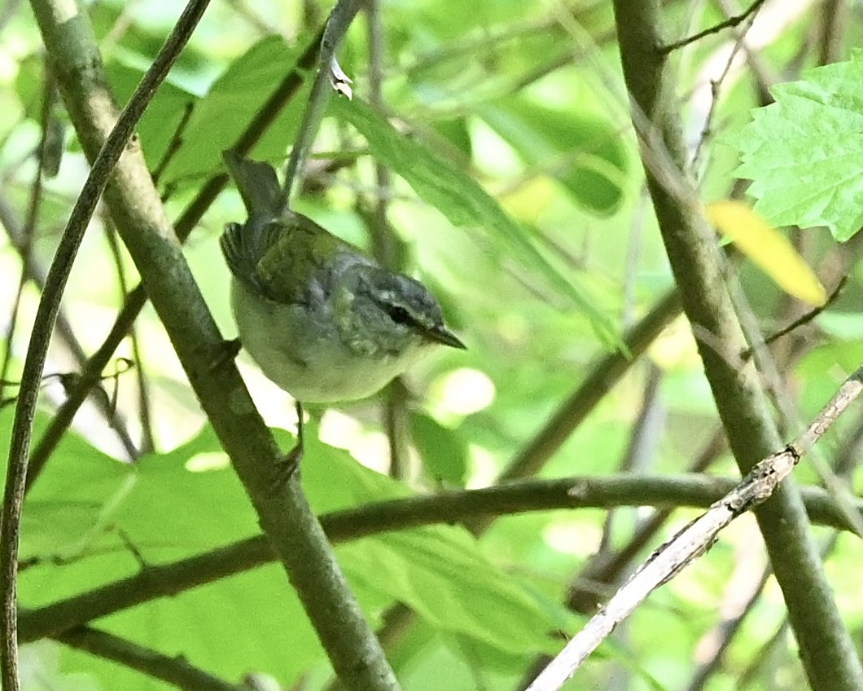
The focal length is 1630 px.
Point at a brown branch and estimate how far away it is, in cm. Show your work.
Position in the image: (138, 292)
Edges: (28, 490), (317, 37)
Span in the image = √((317 - 28)² + (490 - 37)²) = 537 px
Actual span ≈ 16.0 cm
Distance from the camera = focal length · actual span / span in the image = 1630 · 16.0 / 537 = 48.6 cm
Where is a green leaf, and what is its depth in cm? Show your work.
Position in the image: (460, 200)
Edges: (335, 99), (618, 340)
Span in the image = √((618 - 335)² + (340 - 99)²) = 372 px
Actual span ≈ 9.8 cm
Distance from the camera = focal length · actual span / span in the image = 1630 · 9.8 / 372 = 42.9 cm
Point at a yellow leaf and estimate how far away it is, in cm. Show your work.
Position in the image: (766, 249)
Edges: (713, 202), (824, 301)
Span in the image = √((824 - 713)² + (301 - 202)²) = 149 px
Actual span ≈ 3.9 cm
Distance from the camera = focal length · actual span / span in the image = 1630 · 3.9 / 149 = 42.7 cm
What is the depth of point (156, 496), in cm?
51.0
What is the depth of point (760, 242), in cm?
41.8
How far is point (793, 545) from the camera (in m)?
0.466
